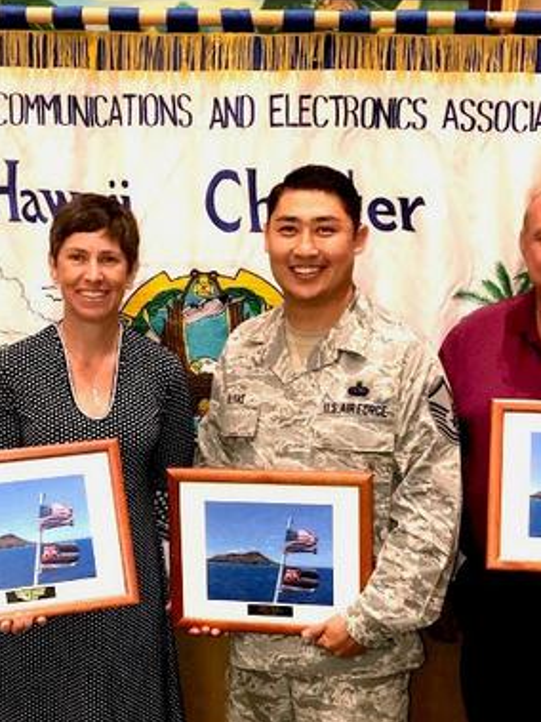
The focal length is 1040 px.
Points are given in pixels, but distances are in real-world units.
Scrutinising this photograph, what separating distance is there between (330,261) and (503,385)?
0.41m

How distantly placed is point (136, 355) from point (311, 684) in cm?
73

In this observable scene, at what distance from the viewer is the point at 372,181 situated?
93.6 inches

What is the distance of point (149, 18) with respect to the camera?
228cm

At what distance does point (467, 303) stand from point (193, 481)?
32.8 inches

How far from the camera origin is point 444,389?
1.97 m

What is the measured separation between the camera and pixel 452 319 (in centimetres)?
239

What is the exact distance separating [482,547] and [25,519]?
2.86 ft

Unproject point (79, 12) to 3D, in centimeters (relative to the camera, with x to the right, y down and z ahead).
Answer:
(-40, -72, 225)

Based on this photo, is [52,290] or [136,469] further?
[52,290]

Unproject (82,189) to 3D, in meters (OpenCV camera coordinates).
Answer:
(-0.43, -0.38, 2.39)

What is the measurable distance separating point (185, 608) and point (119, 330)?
1.87 ft

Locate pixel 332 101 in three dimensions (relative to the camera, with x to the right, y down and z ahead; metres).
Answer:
(0.13, -0.56, 2.36)

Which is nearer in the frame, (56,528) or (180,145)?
(56,528)

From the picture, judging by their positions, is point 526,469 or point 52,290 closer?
point 526,469

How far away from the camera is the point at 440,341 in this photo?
238 centimetres

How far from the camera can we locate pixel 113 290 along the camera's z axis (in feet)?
6.50

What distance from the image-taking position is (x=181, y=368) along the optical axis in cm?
227

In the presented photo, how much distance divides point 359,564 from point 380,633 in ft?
0.42

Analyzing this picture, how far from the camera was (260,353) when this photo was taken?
2.01 meters

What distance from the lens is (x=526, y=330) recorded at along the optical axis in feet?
6.62
